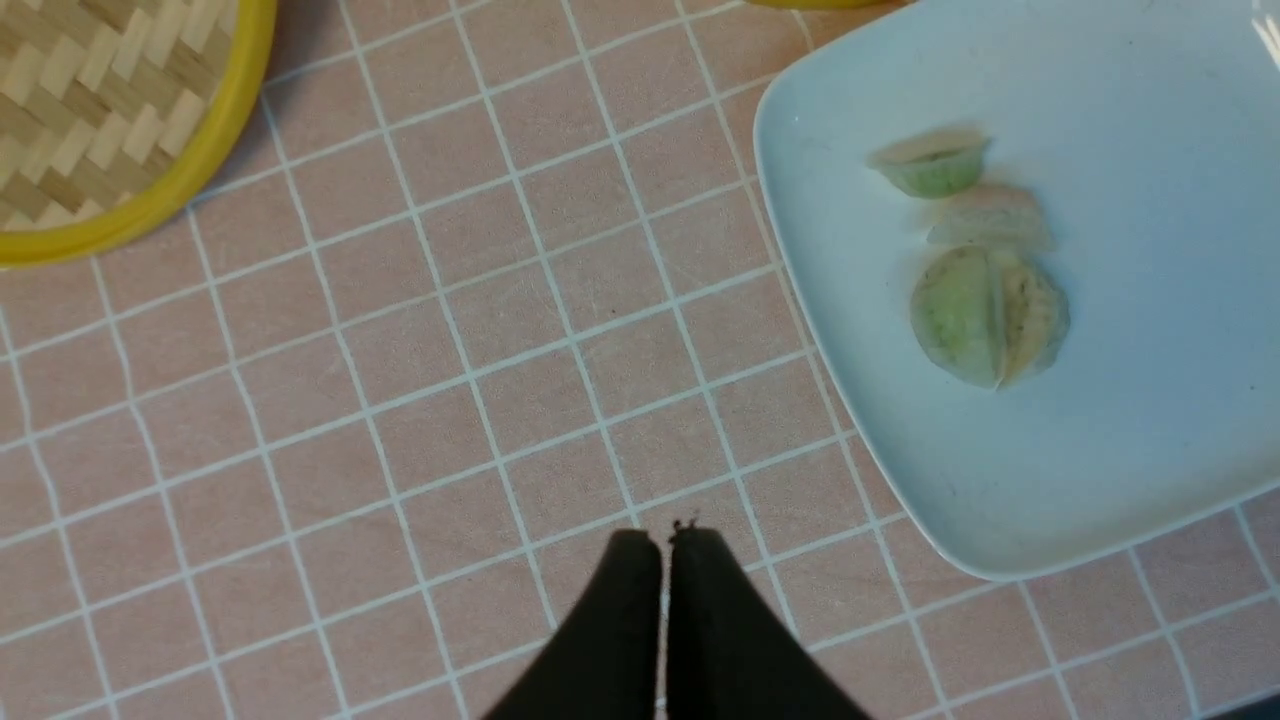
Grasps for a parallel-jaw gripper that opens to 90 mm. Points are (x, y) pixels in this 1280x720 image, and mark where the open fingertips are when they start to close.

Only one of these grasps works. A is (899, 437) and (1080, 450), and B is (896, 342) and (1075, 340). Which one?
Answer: B

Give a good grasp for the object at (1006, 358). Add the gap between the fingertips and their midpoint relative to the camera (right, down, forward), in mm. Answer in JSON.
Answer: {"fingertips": [[892, 297], [1080, 328]], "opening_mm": 78, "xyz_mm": [144, -25, 381]}

